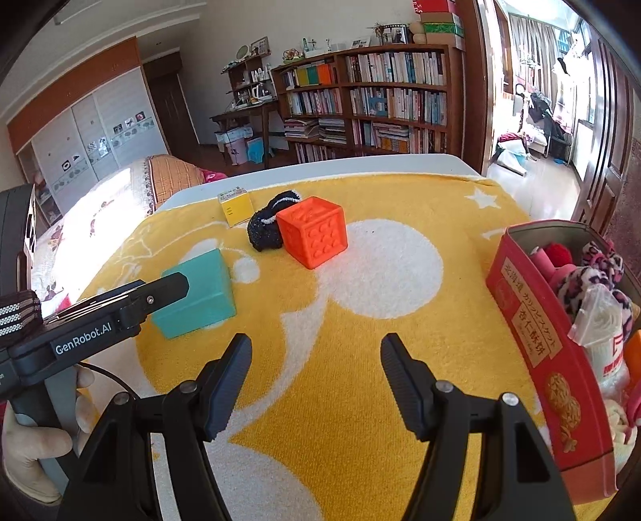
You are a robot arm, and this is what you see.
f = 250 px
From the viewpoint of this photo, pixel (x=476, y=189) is 32.7 cm away.
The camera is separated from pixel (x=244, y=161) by 287.8 cm.
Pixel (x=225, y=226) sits 37.2 cm from the camera.
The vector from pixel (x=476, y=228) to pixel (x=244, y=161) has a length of 317.1 cm.
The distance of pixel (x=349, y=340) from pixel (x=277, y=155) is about 301.4 cm.
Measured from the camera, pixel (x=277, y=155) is 275.4 cm away.
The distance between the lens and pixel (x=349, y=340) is 18.8 cm.
